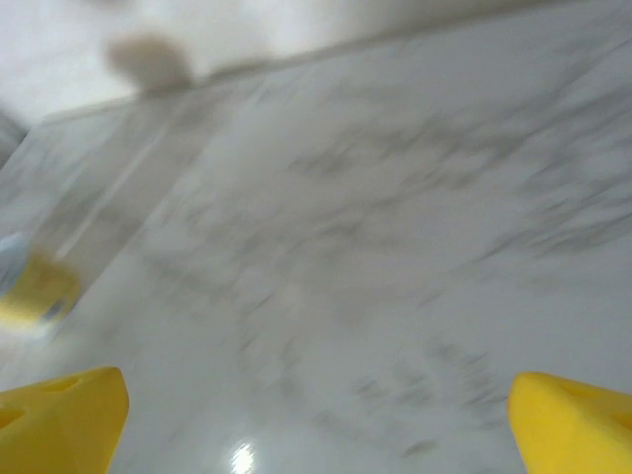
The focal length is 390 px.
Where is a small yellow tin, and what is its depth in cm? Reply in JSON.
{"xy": [40, 290], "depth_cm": 35.6}
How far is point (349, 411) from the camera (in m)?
0.24
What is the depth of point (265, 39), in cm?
46.5
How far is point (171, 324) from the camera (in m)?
0.33
